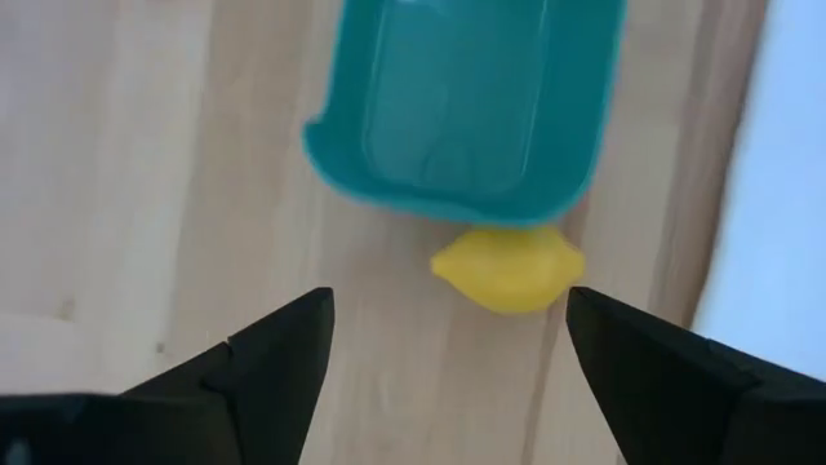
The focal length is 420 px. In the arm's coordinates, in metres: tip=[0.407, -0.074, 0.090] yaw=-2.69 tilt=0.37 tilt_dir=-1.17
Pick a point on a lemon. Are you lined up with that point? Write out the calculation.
Lemon: pixel (507, 269)
Where the gripper would land: (434, 280)
Error right in the picture ≈ 0.026 m
Error up in the picture ≈ 0.007 m
Picture right, in the arm's axes = (cos(yaw), sin(yaw)) = (cos(-2.69), sin(-2.69)) = (-0.900, -0.436)
Picture up, in the arm's axes = (-sin(yaw), cos(yaw)) = (0.436, -0.900)
Move = error right * picture right + error up * picture up = 0.026 * (-0.900, -0.436) + 0.007 * (0.436, -0.900) = (-0.020, -0.018) m
Goal = tip + move = (0.407, -0.074) + (-0.020, -0.018) = (0.387, -0.092) m
Distance to move = sqrt((-0.020)^2 + (-0.018)^2) = 0.027 m
Lined up (within 0.02 m)? 0.027 >= 0.02, so no
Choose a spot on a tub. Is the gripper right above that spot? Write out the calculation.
Tub: pixel (466, 110)
Where the gripper would land: (434, 280)
Error right in the picture ≈ 0.016 m
Error up in the picture ≈ 0.080 m
Picture right, in the arm's axes = (cos(yaw), sin(yaw)) = (cos(-2.69), sin(-2.69)) = (-0.900, -0.436)
Picture up, in the arm's axes = (-sin(yaw), cos(yaw)) = (0.436, -0.900)
Move = error right * picture right + error up * picture up = 0.016 * (-0.900, -0.436) + 0.080 * (0.436, -0.900) = (0.020, -0.079) m
Goal = tip + move = (0.407, -0.074) + (0.020, -0.079) = (0.427, -0.153) m
Distance to move = sqrt(0.020^2 + (-0.079)^2) = 0.081 m
Lined up (within 0.02 m)? 0.081 >= 0.02, so no
